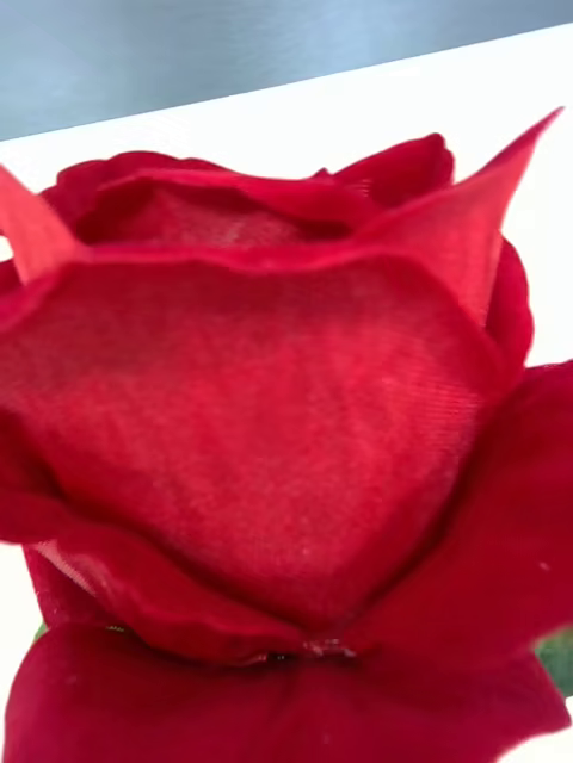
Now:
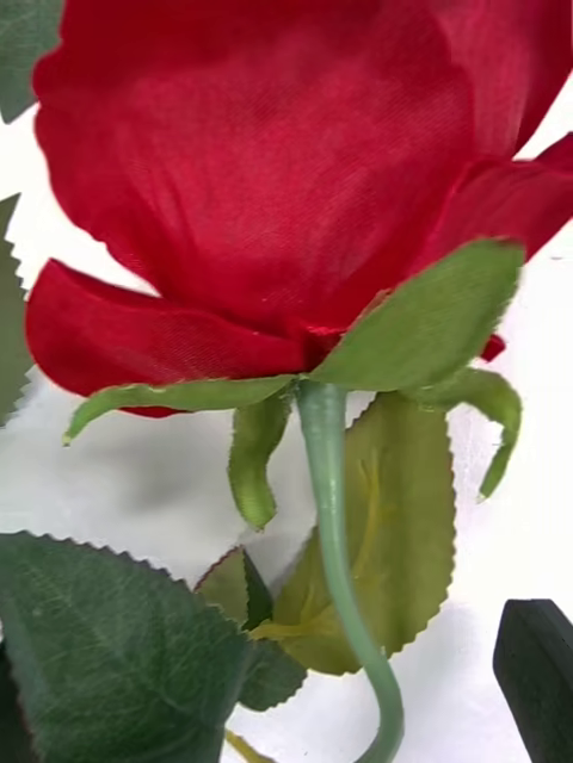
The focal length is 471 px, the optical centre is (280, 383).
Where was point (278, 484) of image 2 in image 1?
out of view
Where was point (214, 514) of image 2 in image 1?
out of view
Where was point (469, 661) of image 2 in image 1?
out of view
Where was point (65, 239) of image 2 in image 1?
out of view
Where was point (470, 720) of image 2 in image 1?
out of view
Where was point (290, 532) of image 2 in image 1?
out of view
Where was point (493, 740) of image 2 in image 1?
out of view
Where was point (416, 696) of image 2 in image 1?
out of view
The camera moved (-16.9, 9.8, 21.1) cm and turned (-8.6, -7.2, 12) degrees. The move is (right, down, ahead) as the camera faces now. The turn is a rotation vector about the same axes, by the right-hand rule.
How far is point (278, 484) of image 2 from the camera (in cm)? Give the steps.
In image 1: out of view, so can't triangulate
Estimated depth ≈ 12.5 cm
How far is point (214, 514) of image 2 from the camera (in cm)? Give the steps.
In image 1: out of view, so can't triangulate
Estimated depth ≈ 12.8 cm
